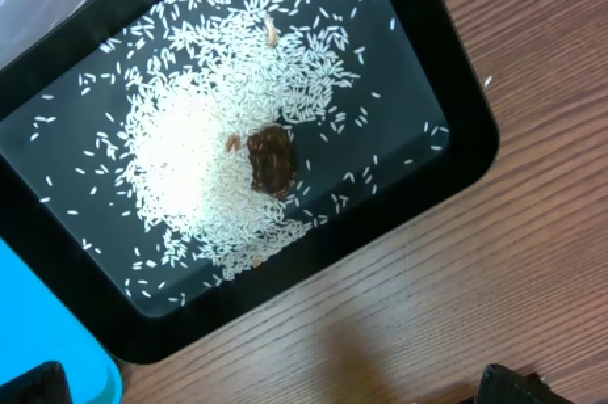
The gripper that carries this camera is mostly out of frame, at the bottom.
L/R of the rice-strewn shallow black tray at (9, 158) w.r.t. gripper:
Left.
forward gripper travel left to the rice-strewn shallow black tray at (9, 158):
0.19 m.
